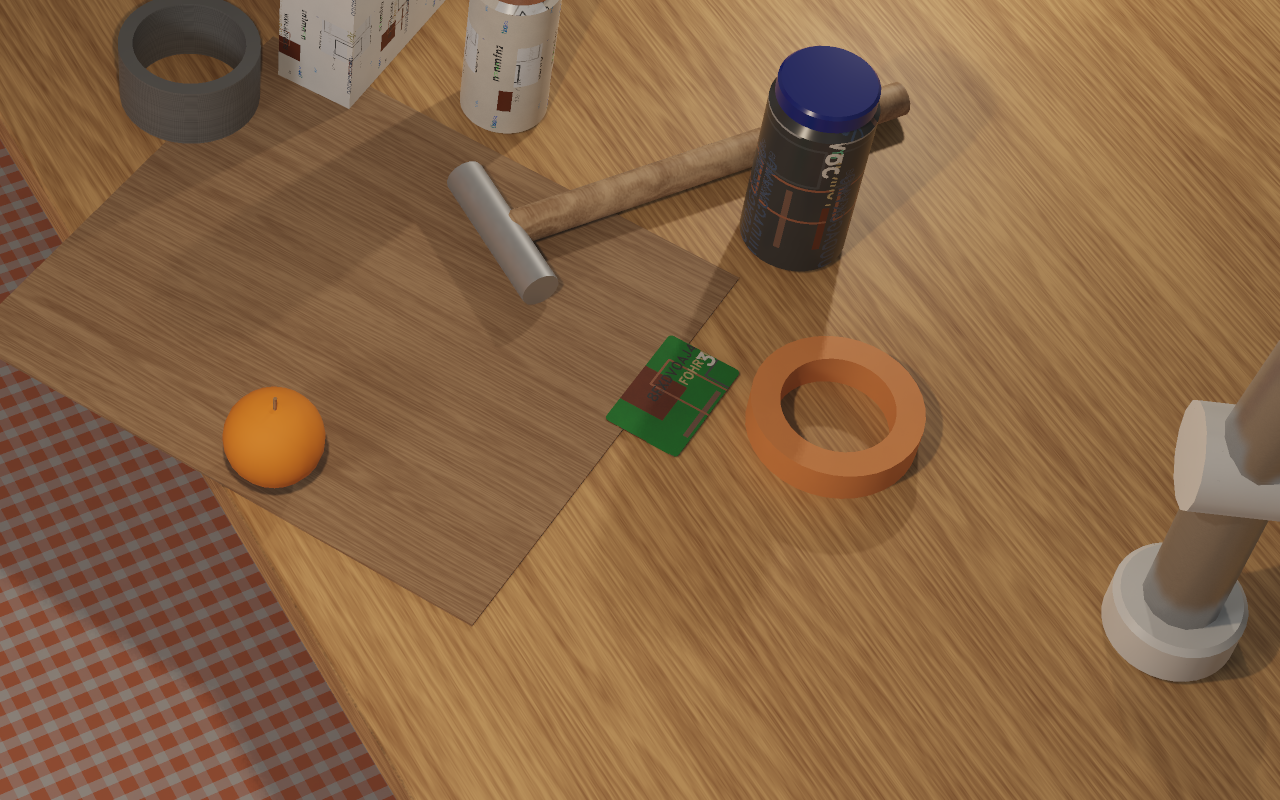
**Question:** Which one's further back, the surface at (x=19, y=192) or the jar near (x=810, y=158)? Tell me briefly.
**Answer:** The surface at (x=19, y=192), by depth.

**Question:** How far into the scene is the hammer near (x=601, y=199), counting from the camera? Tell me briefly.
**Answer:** Close to 1.81 m.

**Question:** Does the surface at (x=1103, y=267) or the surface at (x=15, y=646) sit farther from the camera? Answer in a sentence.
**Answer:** It's the surface at (x=15, y=646).

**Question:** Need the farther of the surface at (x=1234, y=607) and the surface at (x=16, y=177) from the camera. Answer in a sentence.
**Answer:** The surface at (x=16, y=177), it's more distant.

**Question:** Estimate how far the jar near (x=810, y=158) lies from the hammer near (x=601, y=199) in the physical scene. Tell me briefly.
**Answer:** About 0.16 m apart.

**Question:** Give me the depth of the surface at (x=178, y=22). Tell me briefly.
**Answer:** Roughly 1.85 m from the viewpoint.

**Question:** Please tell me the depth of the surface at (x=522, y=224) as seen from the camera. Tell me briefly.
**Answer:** Roughly 1.79 m.

